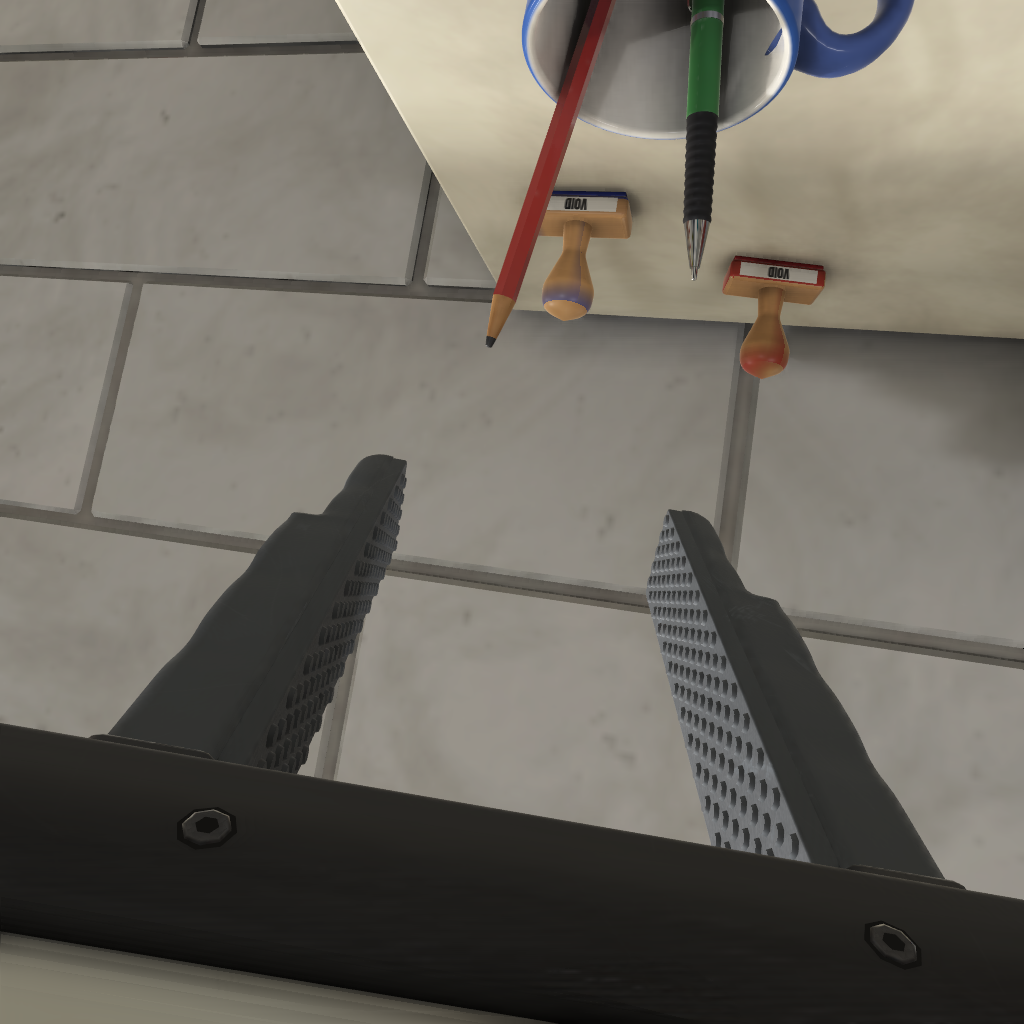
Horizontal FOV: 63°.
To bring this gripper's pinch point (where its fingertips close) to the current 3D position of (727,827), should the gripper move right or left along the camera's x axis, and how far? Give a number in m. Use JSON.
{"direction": "right", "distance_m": 0.028}

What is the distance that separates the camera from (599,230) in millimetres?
510

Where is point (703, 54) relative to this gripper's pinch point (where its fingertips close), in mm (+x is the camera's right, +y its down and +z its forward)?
(56, -148, 53)

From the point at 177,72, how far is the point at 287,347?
0.344 metres

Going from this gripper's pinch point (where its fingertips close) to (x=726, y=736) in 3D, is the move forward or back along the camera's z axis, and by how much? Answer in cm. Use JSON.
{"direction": "back", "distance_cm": 7.9}

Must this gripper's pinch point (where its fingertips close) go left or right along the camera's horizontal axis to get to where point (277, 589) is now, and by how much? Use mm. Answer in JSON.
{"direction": "left", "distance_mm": 41}

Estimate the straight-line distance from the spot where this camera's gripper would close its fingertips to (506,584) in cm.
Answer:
49.1

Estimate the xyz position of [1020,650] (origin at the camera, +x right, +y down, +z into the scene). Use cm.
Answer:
(36.7, 10.0, 59.9)

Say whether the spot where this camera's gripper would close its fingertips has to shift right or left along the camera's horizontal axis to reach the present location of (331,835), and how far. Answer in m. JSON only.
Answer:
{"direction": "left", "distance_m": 0.020}

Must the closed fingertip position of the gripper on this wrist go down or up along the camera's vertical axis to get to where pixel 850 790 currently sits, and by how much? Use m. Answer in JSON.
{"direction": "down", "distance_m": 0.032}

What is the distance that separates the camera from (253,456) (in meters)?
0.765

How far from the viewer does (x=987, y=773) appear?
1.914 feet

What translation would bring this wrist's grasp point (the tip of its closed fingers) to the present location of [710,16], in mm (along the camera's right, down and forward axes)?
(58, -160, 53)

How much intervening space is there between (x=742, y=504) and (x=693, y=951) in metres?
0.617

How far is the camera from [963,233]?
1.579ft

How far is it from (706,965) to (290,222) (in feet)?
2.725

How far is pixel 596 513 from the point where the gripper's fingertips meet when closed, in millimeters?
478

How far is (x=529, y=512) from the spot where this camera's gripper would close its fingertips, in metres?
0.487

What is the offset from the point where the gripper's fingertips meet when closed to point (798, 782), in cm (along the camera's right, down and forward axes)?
(3.3, 3.1, -10.0)

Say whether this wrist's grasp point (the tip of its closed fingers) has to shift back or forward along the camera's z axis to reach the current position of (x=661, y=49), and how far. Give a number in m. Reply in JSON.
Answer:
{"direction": "forward", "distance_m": 0.074}
